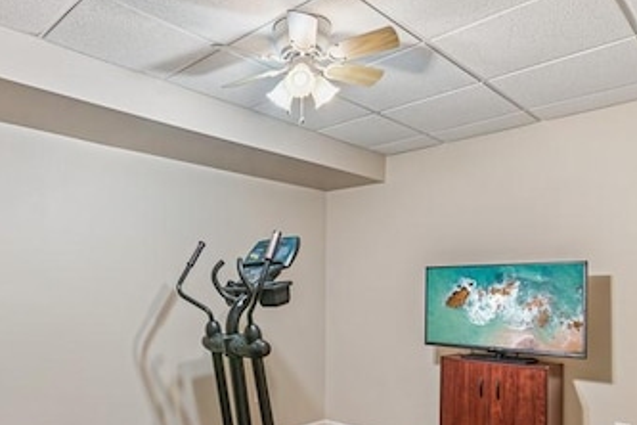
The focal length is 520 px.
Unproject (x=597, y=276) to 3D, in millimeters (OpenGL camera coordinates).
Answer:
(1629, -412, -3448)

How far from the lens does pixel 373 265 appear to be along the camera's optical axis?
174 inches

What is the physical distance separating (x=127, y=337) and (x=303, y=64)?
1904 millimetres

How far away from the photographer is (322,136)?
3.87 metres

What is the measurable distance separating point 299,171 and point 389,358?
165cm

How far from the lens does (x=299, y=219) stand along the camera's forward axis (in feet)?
14.5

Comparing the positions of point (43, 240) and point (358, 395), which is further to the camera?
point (358, 395)

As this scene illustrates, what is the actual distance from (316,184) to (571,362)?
221 centimetres

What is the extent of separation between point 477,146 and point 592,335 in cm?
146

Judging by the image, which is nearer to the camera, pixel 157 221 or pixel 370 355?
pixel 157 221

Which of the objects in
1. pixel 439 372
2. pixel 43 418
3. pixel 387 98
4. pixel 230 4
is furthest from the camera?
pixel 439 372

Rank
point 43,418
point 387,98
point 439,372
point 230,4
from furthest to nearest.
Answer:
point 439,372, point 387,98, point 43,418, point 230,4

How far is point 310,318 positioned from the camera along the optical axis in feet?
14.6

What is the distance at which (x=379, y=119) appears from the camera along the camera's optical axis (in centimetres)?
359

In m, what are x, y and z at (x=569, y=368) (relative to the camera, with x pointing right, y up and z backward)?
(1.52, -0.99, -3.48)

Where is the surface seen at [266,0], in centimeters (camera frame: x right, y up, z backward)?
(-22, 81, -214)

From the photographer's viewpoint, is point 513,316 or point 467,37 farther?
point 513,316

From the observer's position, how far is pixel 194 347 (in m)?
3.38

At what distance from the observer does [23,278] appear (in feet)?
8.43

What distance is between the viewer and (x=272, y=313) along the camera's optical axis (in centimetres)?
412

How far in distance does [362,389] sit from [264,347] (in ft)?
6.24

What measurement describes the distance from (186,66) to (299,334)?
8.08 feet

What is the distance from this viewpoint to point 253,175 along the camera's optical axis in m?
3.99
